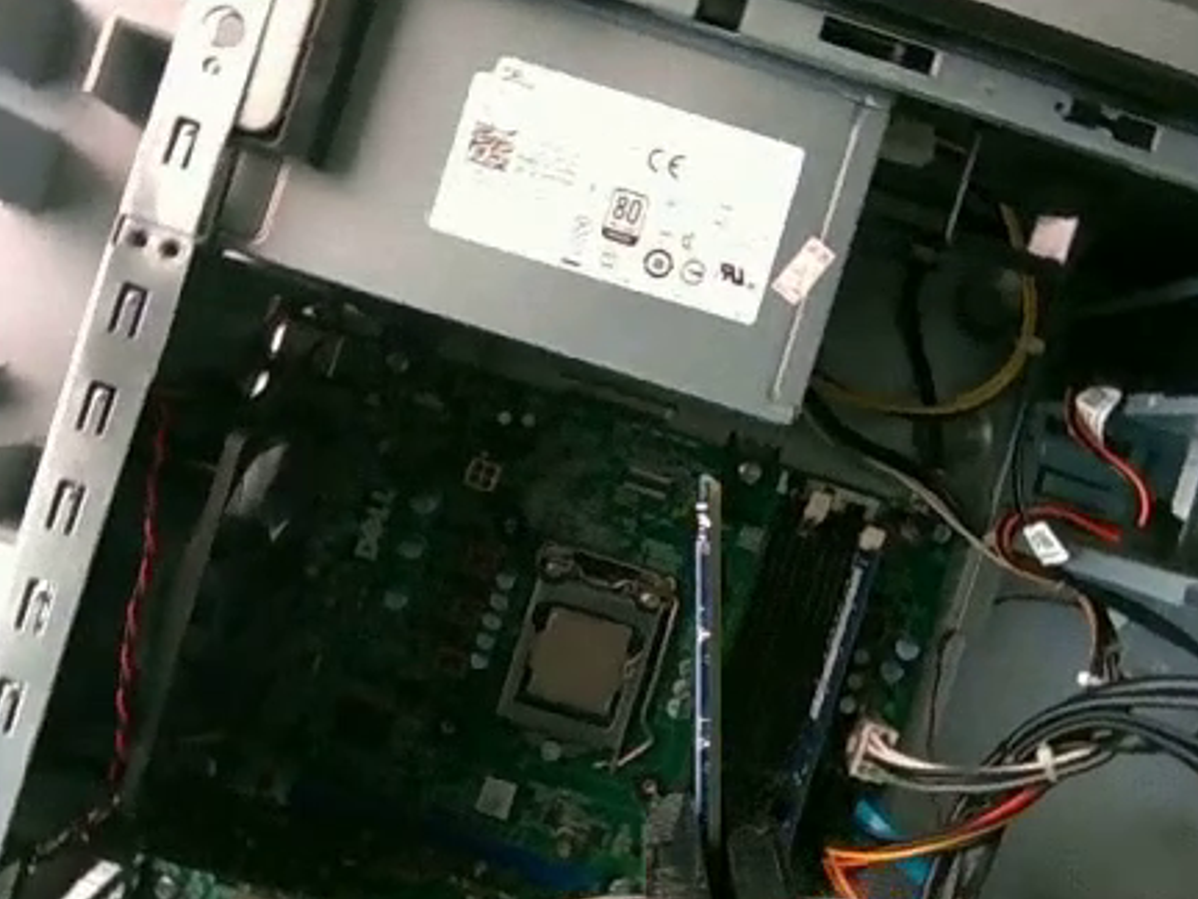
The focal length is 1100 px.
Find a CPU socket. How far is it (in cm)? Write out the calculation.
Position in the image: (600, 617)
Edges: (565, 738), (613, 562)
Size in the image = sqrt((613 - 565)**2 + (738 - 562)**2) = 182 px
Physical size ~ 6.4 cm
Distance = focal length * physical size / size in the image = 1100 * 6.4 / 182 = 38.7 cm
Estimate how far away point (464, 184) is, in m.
0.251
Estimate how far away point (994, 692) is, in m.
0.412
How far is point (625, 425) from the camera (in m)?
0.394
